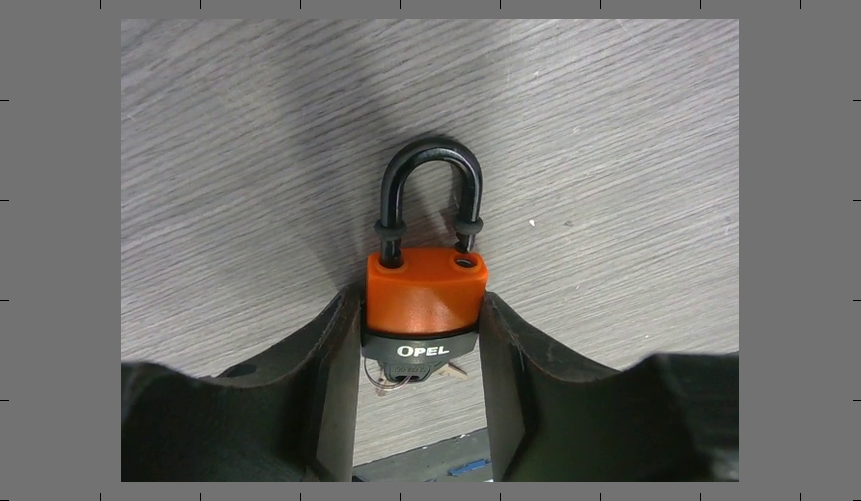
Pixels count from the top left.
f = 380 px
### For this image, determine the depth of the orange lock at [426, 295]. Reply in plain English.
In camera coordinates, the orange lock at [426, 295] has a depth of 5.0 inches.

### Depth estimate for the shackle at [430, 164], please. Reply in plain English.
The camera's distance to the shackle at [430, 164] comes out to 4.6 inches.

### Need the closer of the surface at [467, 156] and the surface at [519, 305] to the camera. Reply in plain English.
Of the surface at [467, 156] and the surface at [519, 305], the shallower in depth is the surface at [467, 156].

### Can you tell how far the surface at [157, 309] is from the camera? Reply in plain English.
In this image, the depth of the surface at [157, 309] is roughly 5.6 inches.

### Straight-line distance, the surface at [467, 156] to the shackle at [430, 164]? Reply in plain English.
From the surface at [467, 156] to the shackle at [430, 164] it is 0.5 inches.

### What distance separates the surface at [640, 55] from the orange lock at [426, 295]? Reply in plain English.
As the crow flies, the surface at [640, 55] to the orange lock at [426, 295] is 3.7 inches.

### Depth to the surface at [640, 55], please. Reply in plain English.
The z-distance from the camera to the surface at [640, 55] is 4.1 inches.

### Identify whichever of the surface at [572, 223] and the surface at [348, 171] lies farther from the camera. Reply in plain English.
Between the surface at [572, 223] and the surface at [348, 171], the greater distance from the camera belongs to the surface at [572, 223].

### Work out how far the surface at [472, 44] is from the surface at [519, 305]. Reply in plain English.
The surface at [472, 44] and the surface at [519, 305] sit about 4.5 inches from each other.

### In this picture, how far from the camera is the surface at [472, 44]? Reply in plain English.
From the lens, the surface at [472, 44] is about 3.8 inches away.

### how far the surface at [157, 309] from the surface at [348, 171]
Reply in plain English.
The estimated distance from the surface at [348, 171] to the surface at [157, 309] is 3.7 inches.

